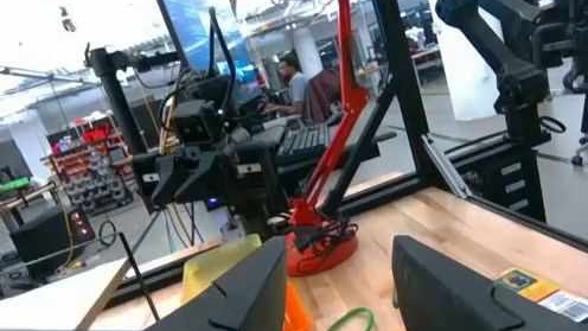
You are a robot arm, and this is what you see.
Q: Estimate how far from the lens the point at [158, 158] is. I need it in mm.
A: approximately 482mm
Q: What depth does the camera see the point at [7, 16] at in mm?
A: approximately 3994mm
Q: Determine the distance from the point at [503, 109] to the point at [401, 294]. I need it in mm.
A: approximately 834mm
